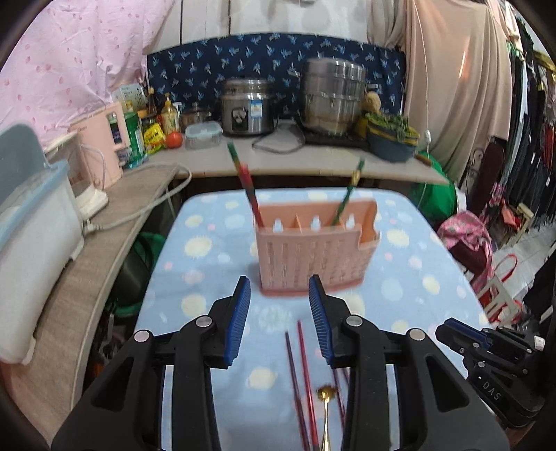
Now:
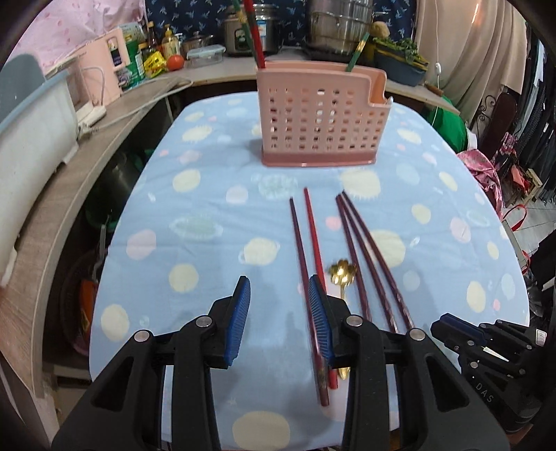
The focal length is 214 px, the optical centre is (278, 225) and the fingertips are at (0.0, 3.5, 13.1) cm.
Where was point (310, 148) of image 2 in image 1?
[304, 284]
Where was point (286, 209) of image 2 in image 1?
[282, 342]
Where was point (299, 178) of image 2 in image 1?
[293, 310]
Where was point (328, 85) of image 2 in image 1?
[321, 239]
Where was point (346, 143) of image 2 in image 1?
[336, 275]
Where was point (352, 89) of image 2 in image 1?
[343, 238]
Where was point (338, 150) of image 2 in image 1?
[330, 280]
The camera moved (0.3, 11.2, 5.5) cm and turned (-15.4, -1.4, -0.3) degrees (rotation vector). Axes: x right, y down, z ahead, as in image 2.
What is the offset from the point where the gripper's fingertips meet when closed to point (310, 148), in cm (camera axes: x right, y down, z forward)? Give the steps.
In image 1: (304, 284)
Lens distortion: too large to triangulate
Depth ≈ 28.6 cm
Right of the camera ≈ 4.5 cm
Down from the camera ≈ -10.8 cm
Offset = (right, down, depth) - fingertips = (4.5, -10.8, 28.6) - (0.0, 3.5, 13.1) = (4.5, -14.3, 15.5) cm
Is that point where the fingertips would close? no
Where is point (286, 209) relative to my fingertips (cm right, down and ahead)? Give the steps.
In image 1: (282, 342)
Lens distortion: too large to triangulate
Depth ≈ 26.4 cm
Right of the camera = (x - centre x) * depth / focal length = (286 - 278) * 26.4 / 214 = 1.0 cm
Down from the camera = (y - centre y) * depth / focal length = (209 - 225) * 26.4 / 214 = -2.0 cm
Offset = (right, down, depth) - fingertips = (1.0, -2.0, 26.4) - (0.0, 3.5, 13.1) = (1.0, -5.5, 13.3) cm
Is that point where the fingertips would close? no
